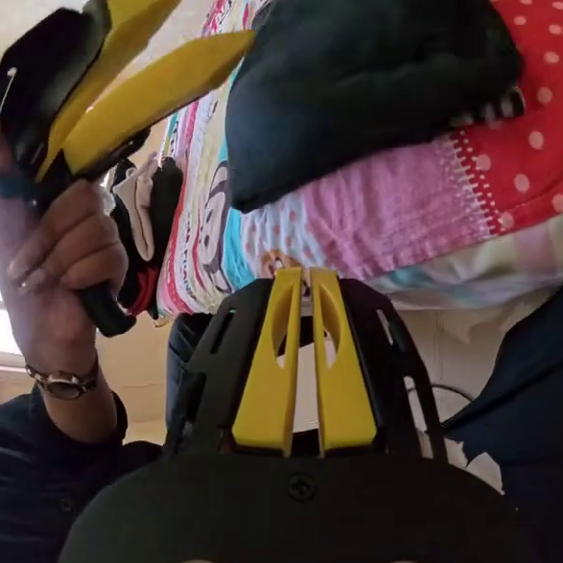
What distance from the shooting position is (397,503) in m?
0.039

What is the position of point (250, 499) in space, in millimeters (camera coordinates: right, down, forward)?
(-7, 42, 42)

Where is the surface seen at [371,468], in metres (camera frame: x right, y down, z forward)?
(0.018, 0.039, 0.046)

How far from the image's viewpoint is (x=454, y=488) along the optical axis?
1.53 inches

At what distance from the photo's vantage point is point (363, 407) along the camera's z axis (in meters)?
0.064

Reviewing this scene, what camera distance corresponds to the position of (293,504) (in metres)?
0.041

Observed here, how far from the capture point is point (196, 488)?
4.4 cm

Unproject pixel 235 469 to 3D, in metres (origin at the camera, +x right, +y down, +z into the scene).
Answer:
(-0.010, 0.039, 0.048)

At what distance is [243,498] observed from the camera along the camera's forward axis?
43 millimetres

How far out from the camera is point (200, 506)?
0.041 meters

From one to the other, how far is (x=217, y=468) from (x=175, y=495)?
0.035 ft

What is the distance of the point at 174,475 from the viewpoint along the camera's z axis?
4.6 centimetres

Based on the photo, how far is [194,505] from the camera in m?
0.041
